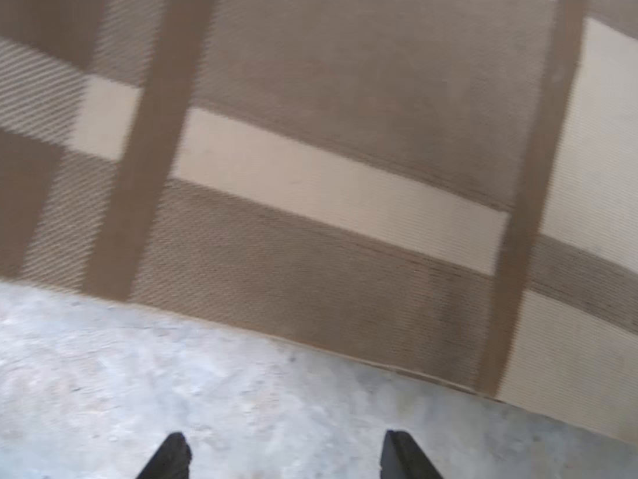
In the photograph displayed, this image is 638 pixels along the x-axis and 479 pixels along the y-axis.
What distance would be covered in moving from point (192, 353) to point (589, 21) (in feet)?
0.962

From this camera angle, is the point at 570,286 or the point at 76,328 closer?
the point at 76,328

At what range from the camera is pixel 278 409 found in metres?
0.197

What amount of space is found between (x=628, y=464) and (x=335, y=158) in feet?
0.817

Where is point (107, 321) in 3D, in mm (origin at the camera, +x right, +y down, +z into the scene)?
(-97, 35, 173)

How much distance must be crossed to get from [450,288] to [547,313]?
6.5 cm

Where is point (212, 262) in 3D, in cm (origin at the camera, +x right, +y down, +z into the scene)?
(-5.2, 1.0, 18.6)

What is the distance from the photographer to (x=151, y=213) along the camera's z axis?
0.581 feet

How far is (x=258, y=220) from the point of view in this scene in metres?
0.192

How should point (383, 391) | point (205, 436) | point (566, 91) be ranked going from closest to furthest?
point (205, 436)
point (383, 391)
point (566, 91)

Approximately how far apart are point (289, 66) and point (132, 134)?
83 millimetres

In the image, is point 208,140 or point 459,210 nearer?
point 208,140

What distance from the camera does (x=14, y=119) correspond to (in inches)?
6.28

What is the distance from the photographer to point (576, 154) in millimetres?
245

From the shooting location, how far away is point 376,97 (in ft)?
0.681

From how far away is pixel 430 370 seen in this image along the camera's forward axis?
0.722 feet

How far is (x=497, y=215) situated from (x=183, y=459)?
0.202 metres

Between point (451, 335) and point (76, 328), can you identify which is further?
point (451, 335)

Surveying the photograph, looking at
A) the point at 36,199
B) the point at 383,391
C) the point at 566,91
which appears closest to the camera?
the point at 36,199

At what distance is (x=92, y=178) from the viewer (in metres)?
0.169

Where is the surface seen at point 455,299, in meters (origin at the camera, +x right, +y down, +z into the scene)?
(0.074, 0.030, 0.224)

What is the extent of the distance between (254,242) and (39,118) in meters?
0.109

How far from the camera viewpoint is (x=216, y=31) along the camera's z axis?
7.24 inches
